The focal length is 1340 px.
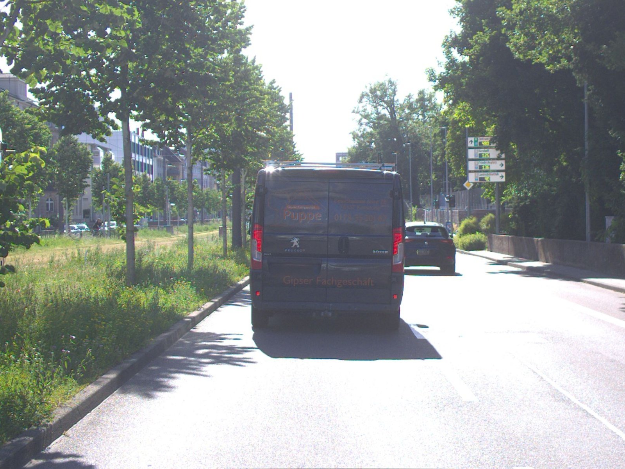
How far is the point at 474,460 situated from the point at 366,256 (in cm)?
853

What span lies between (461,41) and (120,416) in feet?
128

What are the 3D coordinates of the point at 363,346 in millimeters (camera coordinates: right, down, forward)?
(609, 1319, 15925)

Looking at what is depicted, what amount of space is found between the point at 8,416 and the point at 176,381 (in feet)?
11.7

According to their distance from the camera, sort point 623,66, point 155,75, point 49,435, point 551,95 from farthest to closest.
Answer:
point 551,95 → point 623,66 → point 155,75 → point 49,435

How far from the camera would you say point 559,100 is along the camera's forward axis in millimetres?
43156

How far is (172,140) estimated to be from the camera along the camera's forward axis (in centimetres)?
3274

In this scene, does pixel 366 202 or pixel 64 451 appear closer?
pixel 64 451

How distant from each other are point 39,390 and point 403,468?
256cm

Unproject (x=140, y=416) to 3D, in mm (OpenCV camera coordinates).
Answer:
(-1310, 1370, 10183)

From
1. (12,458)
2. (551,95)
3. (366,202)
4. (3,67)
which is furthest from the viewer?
(551,95)

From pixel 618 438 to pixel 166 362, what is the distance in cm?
563

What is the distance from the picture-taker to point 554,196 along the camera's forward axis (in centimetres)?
5259

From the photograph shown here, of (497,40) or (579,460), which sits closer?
(579,460)

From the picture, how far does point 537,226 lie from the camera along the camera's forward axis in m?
57.1

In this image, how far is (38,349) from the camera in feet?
39.3

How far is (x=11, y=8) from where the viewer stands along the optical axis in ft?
41.4

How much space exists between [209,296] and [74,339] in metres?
8.93

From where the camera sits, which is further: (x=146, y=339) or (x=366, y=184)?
(x=366, y=184)

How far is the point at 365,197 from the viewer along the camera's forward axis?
16855 millimetres

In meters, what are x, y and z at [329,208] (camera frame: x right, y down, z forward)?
(0.21, -0.32, 16.82)

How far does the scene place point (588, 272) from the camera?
35703 millimetres

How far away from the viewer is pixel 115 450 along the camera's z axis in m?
8.81
